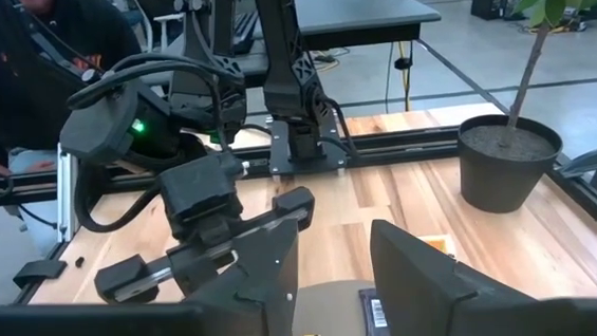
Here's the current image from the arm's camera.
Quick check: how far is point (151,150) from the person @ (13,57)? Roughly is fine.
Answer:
338 millimetres
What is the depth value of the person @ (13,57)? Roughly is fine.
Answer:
459 millimetres
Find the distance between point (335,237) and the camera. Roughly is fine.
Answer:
455 millimetres
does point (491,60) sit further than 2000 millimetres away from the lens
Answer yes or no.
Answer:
Yes
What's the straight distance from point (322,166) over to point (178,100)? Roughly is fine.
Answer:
282 millimetres
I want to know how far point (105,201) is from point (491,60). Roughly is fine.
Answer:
3527 millimetres
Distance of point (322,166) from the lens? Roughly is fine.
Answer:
556 millimetres
